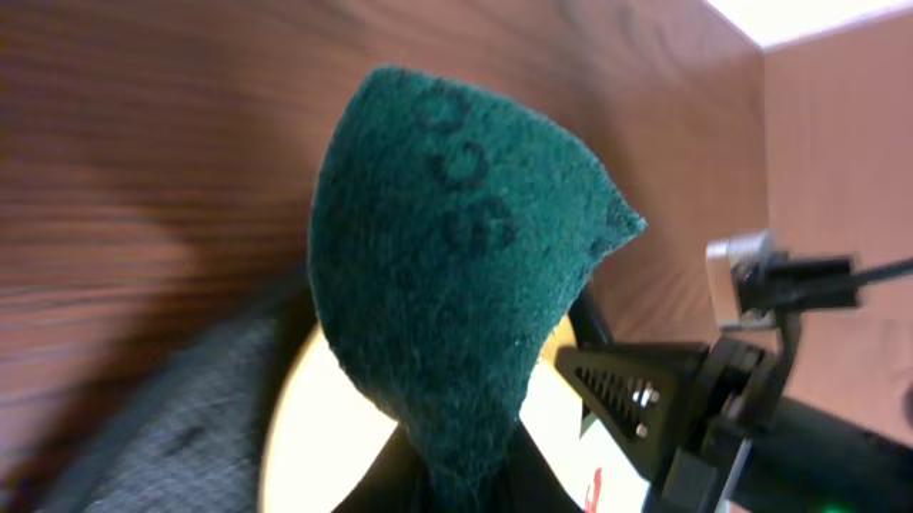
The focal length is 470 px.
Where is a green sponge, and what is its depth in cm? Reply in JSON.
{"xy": [471, 215], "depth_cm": 6.7}
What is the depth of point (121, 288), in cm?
14.6
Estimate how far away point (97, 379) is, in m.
0.141
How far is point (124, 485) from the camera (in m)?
0.141
